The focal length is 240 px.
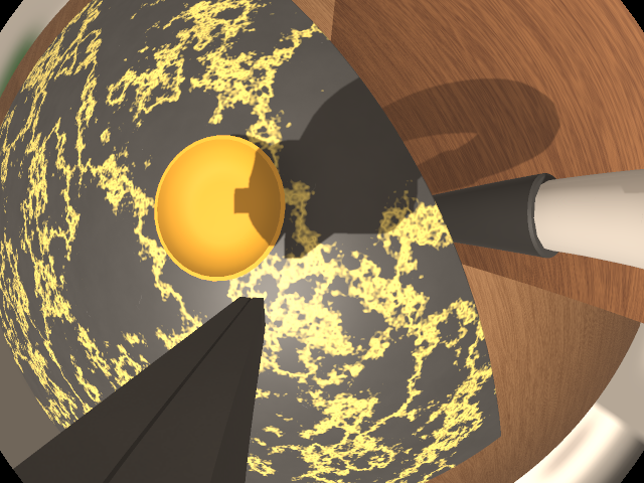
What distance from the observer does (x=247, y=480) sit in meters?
0.203

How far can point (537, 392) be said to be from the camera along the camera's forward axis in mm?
1062

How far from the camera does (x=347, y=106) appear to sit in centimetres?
17.1

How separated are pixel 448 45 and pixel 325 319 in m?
0.593

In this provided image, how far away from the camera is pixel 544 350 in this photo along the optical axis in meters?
1.021

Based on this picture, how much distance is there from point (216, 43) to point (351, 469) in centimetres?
50.4

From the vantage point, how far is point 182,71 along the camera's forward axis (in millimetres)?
162

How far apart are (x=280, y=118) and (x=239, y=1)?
6.91 inches

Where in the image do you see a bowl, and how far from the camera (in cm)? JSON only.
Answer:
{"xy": [219, 207], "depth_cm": 17.1}

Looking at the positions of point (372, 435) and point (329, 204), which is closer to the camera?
point (329, 204)

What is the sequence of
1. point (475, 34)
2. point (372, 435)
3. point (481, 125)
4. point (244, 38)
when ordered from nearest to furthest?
point (244, 38), point (372, 435), point (475, 34), point (481, 125)

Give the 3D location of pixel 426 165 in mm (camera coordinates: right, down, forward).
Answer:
(376, -275, 779)

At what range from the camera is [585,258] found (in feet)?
0.904

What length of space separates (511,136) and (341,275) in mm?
491

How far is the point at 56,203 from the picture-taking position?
165 millimetres

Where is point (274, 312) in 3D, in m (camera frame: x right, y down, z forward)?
(-0.038, 0.057, 0.183)

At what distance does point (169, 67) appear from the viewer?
0.161m

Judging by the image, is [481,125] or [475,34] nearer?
[475,34]
